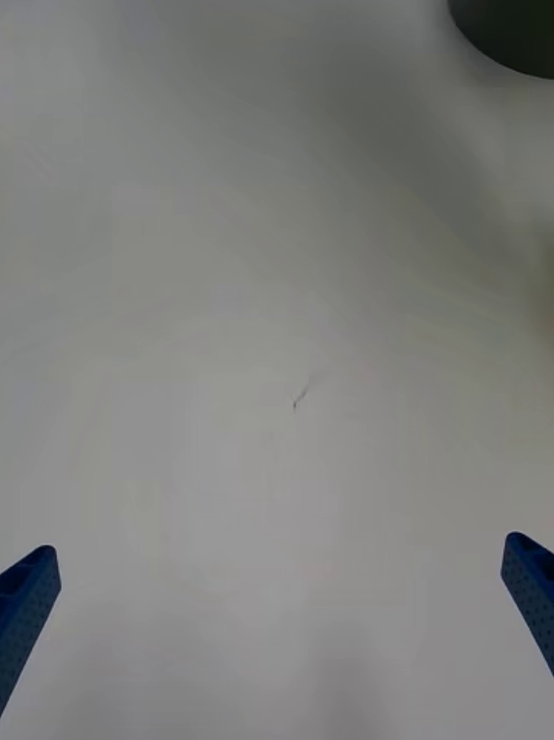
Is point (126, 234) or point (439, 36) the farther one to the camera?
point (439, 36)

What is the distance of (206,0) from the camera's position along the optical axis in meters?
0.481

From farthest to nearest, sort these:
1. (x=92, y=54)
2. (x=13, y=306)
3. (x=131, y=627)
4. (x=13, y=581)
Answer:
(x=92, y=54)
(x=13, y=306)
(x=131, y=627)
(x=13, y=581)

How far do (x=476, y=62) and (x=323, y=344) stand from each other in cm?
30.5

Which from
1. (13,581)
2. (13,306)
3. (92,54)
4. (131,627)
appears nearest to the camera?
(13,581)

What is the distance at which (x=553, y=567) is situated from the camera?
160mm

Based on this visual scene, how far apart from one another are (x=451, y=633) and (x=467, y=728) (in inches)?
1.75

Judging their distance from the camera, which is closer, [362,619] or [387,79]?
[362,619]

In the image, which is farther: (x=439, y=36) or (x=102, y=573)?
(x=439, y=36)

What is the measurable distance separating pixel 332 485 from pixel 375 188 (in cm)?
22.0

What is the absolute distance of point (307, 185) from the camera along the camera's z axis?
423mm

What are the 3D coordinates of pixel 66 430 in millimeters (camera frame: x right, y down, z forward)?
(-114, 33, 327)

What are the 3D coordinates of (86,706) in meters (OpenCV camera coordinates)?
(-0.089, 0.157, 0.274)

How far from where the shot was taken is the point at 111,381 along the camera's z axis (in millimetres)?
342

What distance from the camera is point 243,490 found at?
327 millimetres

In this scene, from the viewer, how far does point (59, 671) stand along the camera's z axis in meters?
0.278

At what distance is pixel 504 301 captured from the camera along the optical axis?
1.327 feet

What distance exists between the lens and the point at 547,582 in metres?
0.149

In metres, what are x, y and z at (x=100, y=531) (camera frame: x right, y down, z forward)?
(-0.091, 0.083, 0.307)

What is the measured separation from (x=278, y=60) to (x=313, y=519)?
0.350 m

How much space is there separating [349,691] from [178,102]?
394 mm

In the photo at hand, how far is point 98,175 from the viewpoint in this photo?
0.402 m

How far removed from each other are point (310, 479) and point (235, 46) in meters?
0.340
